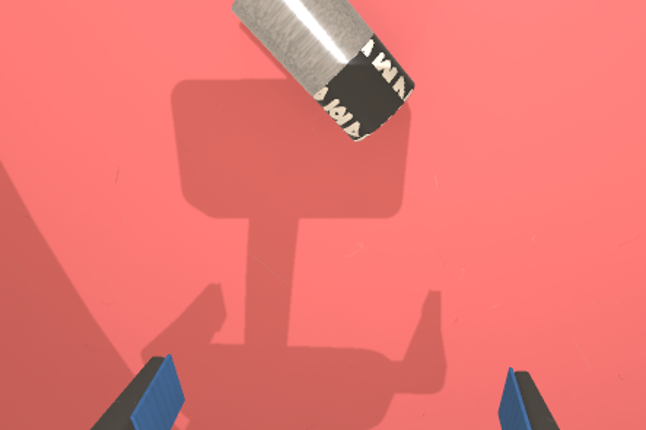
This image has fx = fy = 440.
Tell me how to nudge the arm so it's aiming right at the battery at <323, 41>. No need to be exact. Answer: left by 0 inches, then up by 3 inches
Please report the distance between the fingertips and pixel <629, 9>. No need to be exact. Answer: 5 inches
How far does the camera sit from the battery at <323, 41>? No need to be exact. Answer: 5 inches
